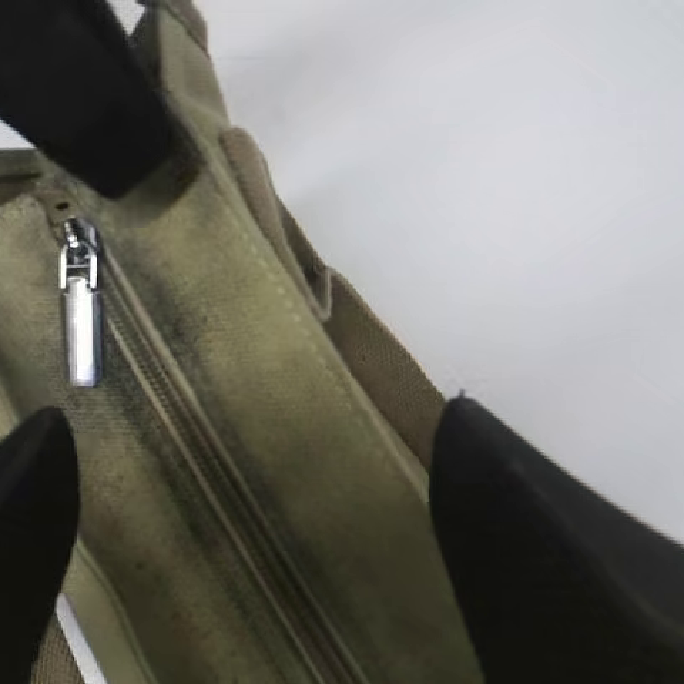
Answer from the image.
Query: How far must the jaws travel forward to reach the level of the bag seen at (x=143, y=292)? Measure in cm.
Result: ~4.8 centimeters
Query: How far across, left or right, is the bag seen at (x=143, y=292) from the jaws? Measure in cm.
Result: 2.5 centimeters to the left
